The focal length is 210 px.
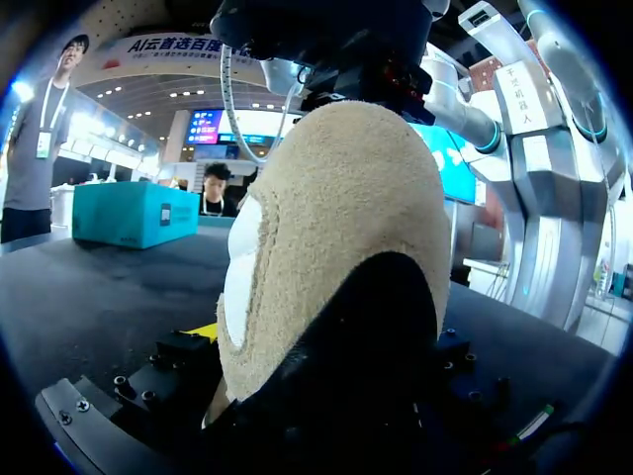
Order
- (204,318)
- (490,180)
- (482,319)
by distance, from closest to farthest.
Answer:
(204,318)
(482,319)
(490,180)

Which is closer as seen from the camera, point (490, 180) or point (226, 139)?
point (490, 180)

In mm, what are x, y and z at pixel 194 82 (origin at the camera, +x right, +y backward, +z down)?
(-3432, -3891, -4531)

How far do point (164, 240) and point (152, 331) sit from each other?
0.401 metres

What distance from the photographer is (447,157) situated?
1.469 meters

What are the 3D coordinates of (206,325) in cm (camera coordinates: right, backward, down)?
(-8.9, -14.6, 6.8)

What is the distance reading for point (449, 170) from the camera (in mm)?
1481

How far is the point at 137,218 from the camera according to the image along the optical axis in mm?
309

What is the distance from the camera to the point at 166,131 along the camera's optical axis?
4571 mm

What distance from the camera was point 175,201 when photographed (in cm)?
46.1

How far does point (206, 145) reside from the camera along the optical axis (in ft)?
16.348

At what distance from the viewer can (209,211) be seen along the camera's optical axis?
4.859 ft

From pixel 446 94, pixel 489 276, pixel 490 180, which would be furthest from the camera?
pixel 489 276

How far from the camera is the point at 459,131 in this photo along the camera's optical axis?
387 mm

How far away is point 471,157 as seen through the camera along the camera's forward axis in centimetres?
49.6

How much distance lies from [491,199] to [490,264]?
1.318 meters

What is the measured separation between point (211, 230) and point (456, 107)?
37.14 inches

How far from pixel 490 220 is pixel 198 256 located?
2.459m

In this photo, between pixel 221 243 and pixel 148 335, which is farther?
pixel 221 243

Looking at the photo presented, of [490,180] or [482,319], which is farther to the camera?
[490,180]

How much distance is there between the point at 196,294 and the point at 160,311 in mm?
56

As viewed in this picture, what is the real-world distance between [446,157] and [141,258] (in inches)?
80.07

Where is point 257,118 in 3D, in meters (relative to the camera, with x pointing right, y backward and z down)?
(-1.700, -5.261, -3.664)
